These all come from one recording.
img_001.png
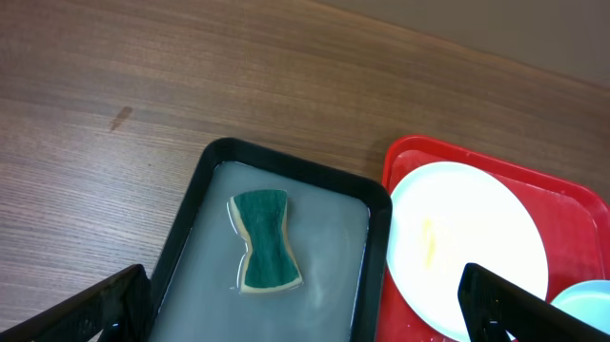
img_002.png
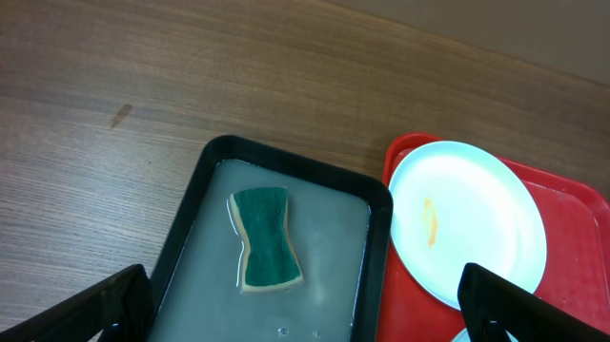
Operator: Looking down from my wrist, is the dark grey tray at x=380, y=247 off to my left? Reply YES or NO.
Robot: NO.
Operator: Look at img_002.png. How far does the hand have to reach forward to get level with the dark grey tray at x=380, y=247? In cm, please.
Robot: 16.0cm.
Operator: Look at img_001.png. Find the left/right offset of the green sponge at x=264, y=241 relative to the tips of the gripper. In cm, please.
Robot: Left 3.6cm.
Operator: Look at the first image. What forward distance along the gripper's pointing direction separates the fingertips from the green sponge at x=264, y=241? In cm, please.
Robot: 14.8cm.
